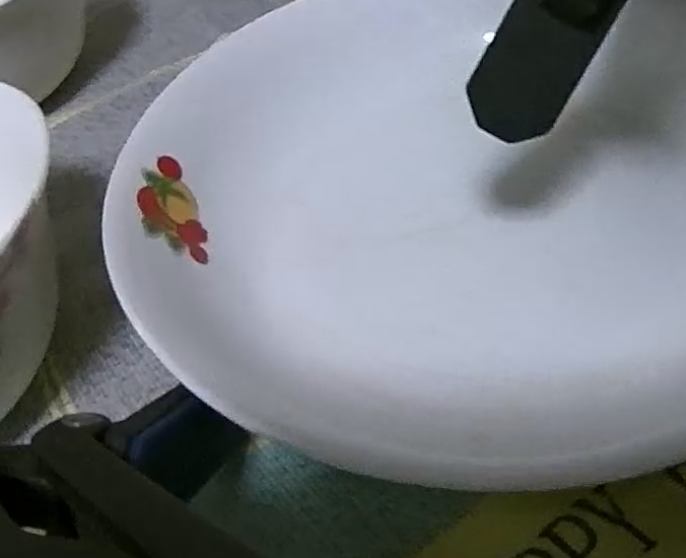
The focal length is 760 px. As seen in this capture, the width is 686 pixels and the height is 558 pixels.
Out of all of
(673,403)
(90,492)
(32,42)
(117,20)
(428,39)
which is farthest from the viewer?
(117,20)

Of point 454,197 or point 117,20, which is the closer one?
point 454,197

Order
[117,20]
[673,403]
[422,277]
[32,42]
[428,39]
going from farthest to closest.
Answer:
[117,20] → [32,42] → [428,39] → [422,277] → [673,403]

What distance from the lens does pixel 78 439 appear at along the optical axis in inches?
3.75

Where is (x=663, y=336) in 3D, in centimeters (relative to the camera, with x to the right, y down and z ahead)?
(6.4, 1.3, 14.3)

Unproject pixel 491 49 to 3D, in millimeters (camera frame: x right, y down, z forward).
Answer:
(26, -42, 131)

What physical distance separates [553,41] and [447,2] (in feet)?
0.268

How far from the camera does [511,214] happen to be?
0.174 m

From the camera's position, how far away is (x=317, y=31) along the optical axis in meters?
0.199

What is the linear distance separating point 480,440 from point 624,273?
0.177 feet

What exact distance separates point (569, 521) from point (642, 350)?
38mm

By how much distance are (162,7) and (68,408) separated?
202 mm

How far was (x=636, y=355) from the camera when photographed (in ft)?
0.464

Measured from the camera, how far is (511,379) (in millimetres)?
144

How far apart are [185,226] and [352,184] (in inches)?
1.77

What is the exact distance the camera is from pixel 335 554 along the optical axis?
133 mm

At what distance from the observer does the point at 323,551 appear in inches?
5.27

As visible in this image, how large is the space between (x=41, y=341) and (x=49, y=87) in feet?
0.431

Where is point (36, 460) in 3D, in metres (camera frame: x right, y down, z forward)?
(-0.042, 0.025, 0.094)

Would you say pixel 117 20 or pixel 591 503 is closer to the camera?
pixel 591 503

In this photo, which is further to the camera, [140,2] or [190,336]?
[140,2]

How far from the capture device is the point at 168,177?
170mm

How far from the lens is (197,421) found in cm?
12.2
